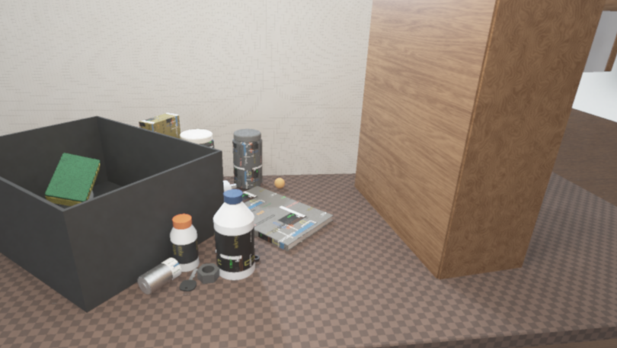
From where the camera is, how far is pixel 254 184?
97.8 cm

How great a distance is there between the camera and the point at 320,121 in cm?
135.2

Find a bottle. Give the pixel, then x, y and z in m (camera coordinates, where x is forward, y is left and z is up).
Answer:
[234,237], at (0.628, 0.118, -0.102)

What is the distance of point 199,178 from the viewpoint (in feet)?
2.34

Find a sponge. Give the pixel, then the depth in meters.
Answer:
(72, 180), 0.789 meters

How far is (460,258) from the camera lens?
678 millimetres

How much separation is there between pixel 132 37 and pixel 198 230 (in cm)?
73.1

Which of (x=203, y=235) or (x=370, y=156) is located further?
(x=370, y=156)

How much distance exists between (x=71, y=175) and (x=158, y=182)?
0.956ft

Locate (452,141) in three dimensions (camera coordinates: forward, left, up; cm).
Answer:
(61.9, -22.5, 5.0)

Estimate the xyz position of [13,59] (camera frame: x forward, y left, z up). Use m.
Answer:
(1.134, 0.858, 0.333)

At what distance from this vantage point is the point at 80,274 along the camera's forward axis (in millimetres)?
550

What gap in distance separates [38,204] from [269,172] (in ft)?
2.91

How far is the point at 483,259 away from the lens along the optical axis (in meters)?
0.69

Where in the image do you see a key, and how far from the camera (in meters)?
[189,283], 0.641 meters

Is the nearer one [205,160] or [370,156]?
[205,160]

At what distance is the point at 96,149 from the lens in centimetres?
94.6

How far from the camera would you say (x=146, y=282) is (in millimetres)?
603

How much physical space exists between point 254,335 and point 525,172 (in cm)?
49.3

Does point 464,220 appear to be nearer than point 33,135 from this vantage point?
Yes
